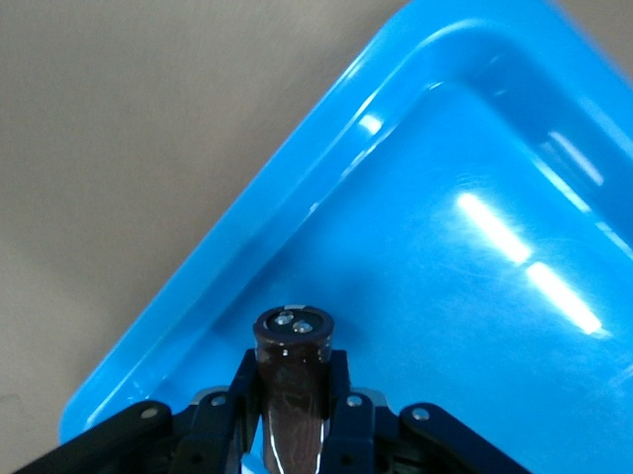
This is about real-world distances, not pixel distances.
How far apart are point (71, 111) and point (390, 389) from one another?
7.39 inches

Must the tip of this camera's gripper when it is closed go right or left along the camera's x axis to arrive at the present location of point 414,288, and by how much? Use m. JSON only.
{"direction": "right", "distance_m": 0.051}

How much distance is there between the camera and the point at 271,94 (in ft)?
0.512

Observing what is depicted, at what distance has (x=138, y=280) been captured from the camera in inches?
7.10

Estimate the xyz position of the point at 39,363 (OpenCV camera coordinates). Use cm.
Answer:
(-14.5, 6.4, 19.7)

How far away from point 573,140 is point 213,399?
0.150 metres

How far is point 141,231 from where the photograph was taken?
17.5 cm

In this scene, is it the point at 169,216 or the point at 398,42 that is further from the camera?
the point at 169,216

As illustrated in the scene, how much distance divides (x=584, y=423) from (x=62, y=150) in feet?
0.863

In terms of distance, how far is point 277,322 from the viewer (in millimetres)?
143

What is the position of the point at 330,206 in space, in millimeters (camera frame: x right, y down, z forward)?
(5, -14, 156)

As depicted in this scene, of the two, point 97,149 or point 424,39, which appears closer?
point 424,39

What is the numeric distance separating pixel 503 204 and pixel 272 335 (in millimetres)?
103

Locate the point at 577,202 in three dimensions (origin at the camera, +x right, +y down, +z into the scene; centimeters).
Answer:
(10.0, -1.5, 14.8)

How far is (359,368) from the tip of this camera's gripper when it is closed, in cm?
3.0

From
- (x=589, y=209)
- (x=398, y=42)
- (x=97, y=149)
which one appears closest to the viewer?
(x=398, y=42)

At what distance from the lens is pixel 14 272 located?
18.6cm

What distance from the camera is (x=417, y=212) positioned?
0.155m

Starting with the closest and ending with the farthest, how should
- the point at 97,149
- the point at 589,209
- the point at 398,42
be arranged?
1. the point at 398,42
2. the point at 589,209
3. the point at 97,149

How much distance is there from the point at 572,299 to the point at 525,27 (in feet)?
0.352

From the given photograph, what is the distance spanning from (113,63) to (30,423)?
19.2 centimetres

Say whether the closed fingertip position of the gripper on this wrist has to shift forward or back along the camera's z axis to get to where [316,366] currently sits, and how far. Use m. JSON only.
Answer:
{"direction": "back", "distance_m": 0.032}

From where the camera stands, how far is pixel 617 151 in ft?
0.411

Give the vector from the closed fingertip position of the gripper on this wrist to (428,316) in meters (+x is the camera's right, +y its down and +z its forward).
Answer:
(0.057, -0.030, 0.000)

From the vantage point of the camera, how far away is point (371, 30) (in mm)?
147

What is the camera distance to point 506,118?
5.64 inches

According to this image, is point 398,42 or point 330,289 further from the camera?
point 330,289
